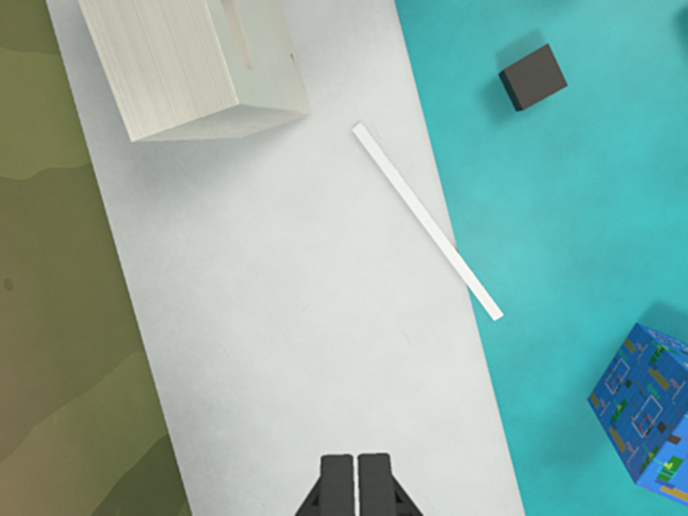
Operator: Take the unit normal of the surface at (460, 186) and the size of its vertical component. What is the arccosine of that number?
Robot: Approx. 0°
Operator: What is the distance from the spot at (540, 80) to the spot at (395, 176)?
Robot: Approx. 130 millimetres
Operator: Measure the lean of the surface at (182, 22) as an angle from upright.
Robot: Approx. 90°
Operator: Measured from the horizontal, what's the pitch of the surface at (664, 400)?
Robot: Approx. 90°
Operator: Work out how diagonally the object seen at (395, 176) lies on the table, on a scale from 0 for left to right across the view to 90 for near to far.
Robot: Approx. 52°
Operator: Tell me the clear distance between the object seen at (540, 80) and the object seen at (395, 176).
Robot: Approx. 102 millimetres
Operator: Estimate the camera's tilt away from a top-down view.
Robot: Approx. 19°
